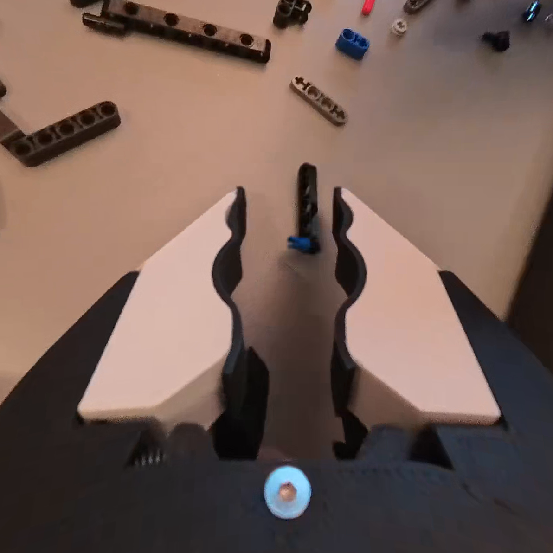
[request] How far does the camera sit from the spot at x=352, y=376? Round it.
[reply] around 7 centimeters
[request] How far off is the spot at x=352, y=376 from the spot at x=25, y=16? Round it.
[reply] around 18 centimeters
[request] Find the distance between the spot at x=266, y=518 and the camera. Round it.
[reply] around 5 centimeters
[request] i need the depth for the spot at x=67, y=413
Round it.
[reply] around 7 centimeters
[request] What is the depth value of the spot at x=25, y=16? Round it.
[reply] around 14 centimeters
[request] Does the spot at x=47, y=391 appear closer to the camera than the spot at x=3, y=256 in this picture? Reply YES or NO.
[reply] YES
